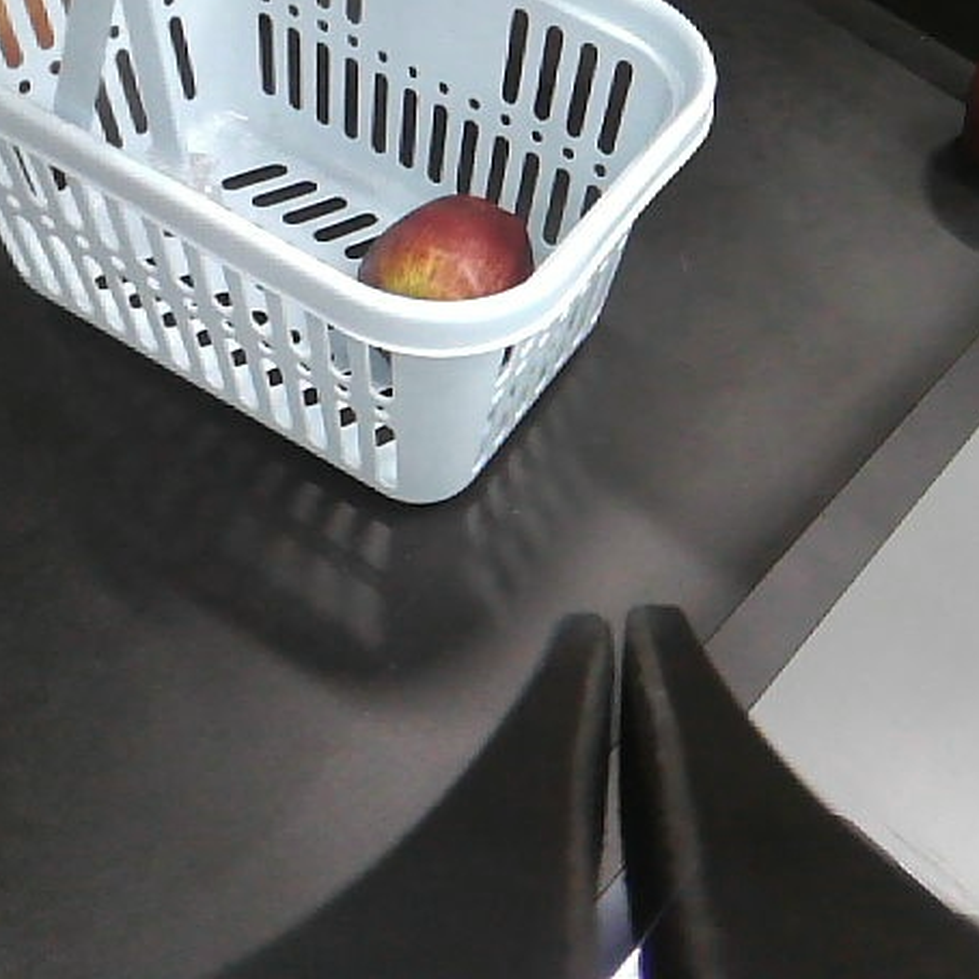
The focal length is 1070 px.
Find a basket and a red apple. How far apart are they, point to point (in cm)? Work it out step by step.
Basket: at (197, 126), depth ≈ 52.9 cm
Red apple: at (456, 246), depth ≈ 43.2 cm
Difference across the image ≈ 16.1 cm
Depth difference = 52.9 - 43.2 = 9.7 cm
Distance = √(difference across the image² + depth difference²) = √(16.1² + 9.7²) = 18.8 cm
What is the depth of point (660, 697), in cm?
9.5
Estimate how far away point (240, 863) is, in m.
0.363
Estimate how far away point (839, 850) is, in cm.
7.3
